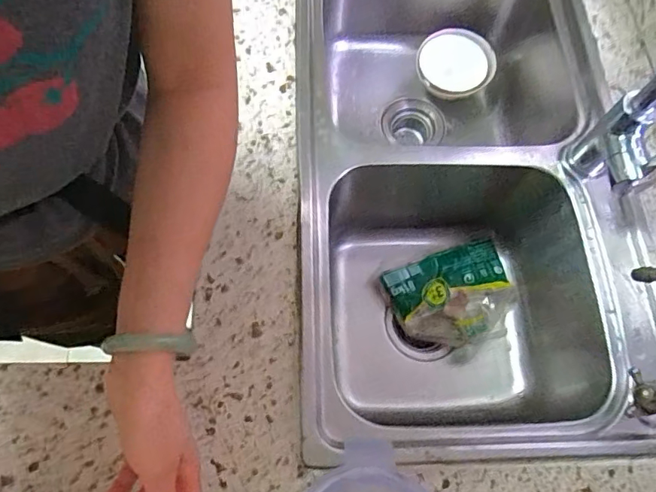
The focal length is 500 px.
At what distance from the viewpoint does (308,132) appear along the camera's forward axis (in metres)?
0.595

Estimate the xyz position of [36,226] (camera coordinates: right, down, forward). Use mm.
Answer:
(-245, -17, 416)

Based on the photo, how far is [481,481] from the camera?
1.523 feet

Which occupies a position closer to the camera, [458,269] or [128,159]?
[128,159]

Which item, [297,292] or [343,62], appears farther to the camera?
[343,62]

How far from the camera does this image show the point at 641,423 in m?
0.493

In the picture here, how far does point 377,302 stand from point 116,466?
0.399 meters

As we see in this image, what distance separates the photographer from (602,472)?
0.474 m

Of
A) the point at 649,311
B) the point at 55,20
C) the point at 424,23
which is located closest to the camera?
the point at 55,20

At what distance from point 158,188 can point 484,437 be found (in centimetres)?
37.5

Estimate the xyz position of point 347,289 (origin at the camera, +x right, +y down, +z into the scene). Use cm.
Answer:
(3.0, 6.4, 73.9)

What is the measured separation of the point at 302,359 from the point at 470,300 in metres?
0.317

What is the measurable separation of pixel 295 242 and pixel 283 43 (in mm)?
278

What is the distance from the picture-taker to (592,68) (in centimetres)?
65.6

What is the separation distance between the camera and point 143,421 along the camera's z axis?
13.29 inches

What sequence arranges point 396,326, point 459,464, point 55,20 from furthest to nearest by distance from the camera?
point 396,326, point 459,464, point 55,20

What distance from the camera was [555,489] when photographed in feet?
1.530

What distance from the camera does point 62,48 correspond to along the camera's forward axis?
0.267 metres

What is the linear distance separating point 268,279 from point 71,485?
0.259m

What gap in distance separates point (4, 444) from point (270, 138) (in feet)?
1.335

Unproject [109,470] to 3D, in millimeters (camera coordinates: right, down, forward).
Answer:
(-198, 204, 450)

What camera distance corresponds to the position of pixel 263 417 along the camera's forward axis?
473 millimetres

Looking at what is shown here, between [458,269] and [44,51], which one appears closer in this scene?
[44,51]
